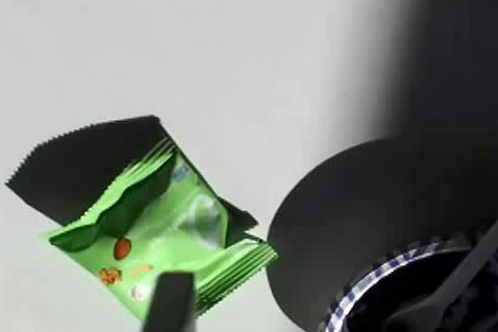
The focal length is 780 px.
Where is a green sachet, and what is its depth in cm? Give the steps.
Pixel: (148, 229)
Edges: (112, 292), (215, 195)
Size in the image = √((215 − 112)² + (292 − 195)²) = 141 px
True size ≈ 7.8 cm
Distance = focal length × true size / size in the image = 780 × 7.8 / 141 = 43.1 cm
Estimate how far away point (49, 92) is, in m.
0.385
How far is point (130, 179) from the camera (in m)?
0.402
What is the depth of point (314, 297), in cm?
48.1
